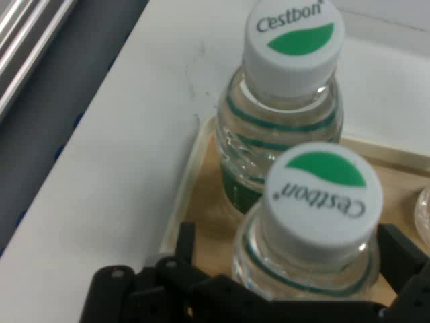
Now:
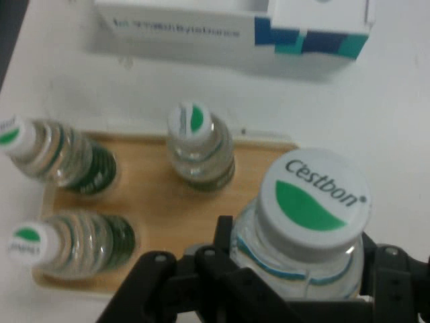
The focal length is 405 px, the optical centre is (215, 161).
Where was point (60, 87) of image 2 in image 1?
[217, 54]
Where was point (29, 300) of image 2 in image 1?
out of view
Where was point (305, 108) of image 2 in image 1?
out of view
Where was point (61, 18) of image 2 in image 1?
out of view
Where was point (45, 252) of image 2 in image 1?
out of view
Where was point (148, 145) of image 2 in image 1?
hidden
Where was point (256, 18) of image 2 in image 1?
out of view
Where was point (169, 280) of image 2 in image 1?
on the gripper
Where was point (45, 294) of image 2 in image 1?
out of view
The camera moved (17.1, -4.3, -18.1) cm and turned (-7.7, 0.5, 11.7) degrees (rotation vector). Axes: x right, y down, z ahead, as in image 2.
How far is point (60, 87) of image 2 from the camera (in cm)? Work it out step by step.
Same point in image 1: (217, 54)
Lens distortion: small
With the camera's turn undone = (217, 54) rotated by (7.7, -0.5, -11.7) degrees = (185, -4)
Parallax in x = 185 - 60 = 125 px
Pixels from centre = 185 - 215 = -30 px
Depth = (focal length * move right - pixels from centre * move ahead) / parallax = (405 * 17.1 - (-30) * (-18.1)) / 125 = (6925.5 - 543) / 125 = 6382.5 / 125 = 51.1 cm
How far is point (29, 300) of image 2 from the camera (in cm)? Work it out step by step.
Same point in image 1: out of view, so can't triangulate
Depth by eye: about 46.7 cm
